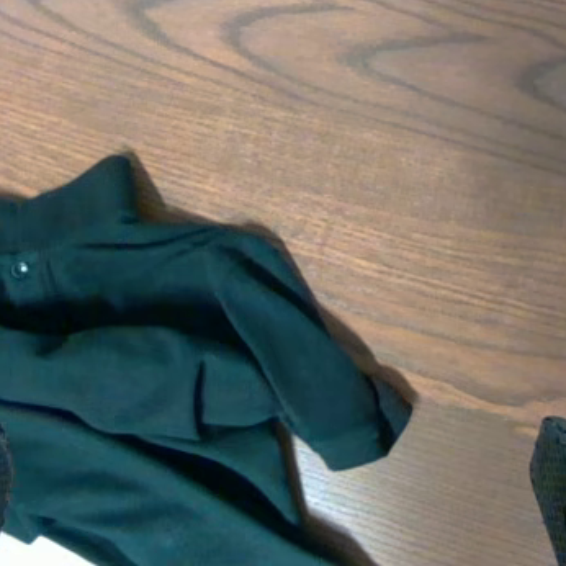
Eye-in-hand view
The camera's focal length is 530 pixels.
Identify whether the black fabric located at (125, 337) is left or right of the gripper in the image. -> Left, I think.
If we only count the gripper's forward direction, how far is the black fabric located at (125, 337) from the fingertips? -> Around 0.248 m forward.
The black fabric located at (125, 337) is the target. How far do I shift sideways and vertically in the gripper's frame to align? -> It's 0.101 m left and 0.128 m down.
